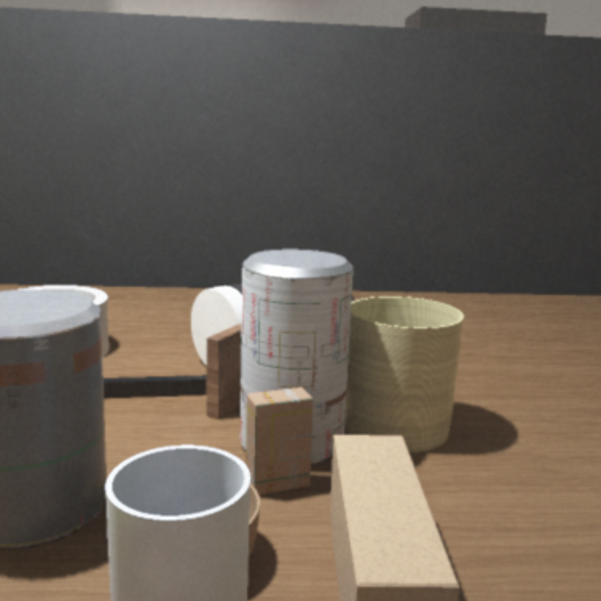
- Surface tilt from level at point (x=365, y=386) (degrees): 88 deg
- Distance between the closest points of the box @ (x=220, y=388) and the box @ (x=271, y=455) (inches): 3.3 inches
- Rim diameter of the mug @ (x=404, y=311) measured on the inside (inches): 2.9 inches
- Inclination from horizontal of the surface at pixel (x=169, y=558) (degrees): 90 deg
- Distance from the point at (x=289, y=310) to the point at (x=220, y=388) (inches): 4.4 inches
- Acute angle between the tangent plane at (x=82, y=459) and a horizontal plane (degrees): 90 deg
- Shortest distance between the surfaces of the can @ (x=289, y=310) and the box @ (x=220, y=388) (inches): 1.1 inches
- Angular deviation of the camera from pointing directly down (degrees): 75 deg
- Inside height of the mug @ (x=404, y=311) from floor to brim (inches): 3.1 inches
